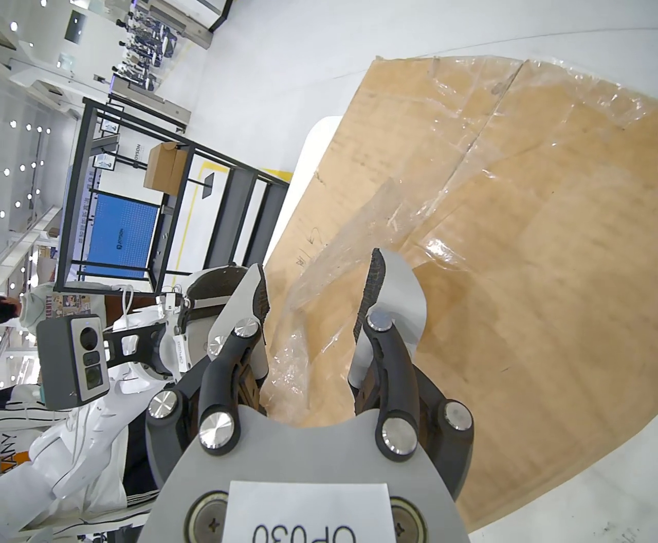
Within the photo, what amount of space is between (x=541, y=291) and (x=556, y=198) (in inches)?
1.48

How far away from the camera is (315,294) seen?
19.3 centimetres

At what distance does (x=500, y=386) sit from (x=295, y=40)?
238.8 centimetres

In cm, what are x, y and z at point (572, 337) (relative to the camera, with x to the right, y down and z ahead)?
(9.8, 2.9, 8.5)

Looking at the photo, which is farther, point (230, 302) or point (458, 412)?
point (230, 302)

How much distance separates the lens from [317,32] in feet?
5.157

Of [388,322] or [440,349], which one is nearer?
[388,322]

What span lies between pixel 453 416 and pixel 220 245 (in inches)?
59.88

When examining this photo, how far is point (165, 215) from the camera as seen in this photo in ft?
4.035

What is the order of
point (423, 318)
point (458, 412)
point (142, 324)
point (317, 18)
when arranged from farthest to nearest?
1. point (317, 18)
2. point (142, 324)
3. point (423, 318)
4. point (458, 412)

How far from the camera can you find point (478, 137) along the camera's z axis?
0.370 feet

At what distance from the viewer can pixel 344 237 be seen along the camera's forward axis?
178 millimetres

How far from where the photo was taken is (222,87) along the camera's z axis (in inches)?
106.66

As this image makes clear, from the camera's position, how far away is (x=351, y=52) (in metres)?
1.320

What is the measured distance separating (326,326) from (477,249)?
0.111 metres

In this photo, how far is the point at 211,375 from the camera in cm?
7.0

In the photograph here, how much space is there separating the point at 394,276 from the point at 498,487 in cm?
10.5

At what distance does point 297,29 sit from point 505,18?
61.72 inches

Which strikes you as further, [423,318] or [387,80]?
[387,80]

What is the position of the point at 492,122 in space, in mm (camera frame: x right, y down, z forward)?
(82, -64, 108)

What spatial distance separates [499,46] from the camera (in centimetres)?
76.9

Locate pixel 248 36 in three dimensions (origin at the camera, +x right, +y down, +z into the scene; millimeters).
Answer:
(-685, -2292, 2407)

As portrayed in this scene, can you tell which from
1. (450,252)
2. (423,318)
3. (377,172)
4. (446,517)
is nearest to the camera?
(446,517)
